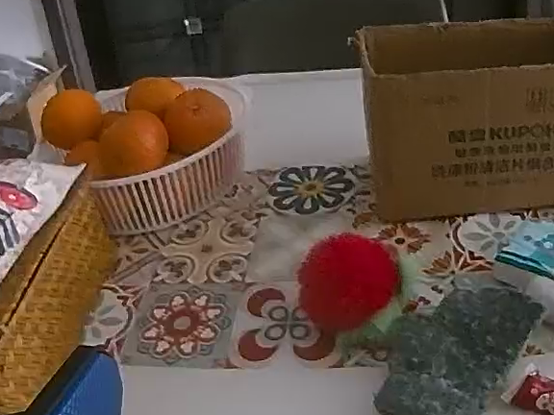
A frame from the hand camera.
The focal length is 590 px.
Does the open cardboard box seen at [488, 117] lie within pixel columns 0 to width / 2?

no

If the arm's fingers were set just wide enough for the red pompom, would they be too wide for the open cardboard box seen at [488, 117]?

no

If a list named the red pompom as the compact one and the open cardboard box seen at [488, 117] as the bulky one, would the list contain an error?

no

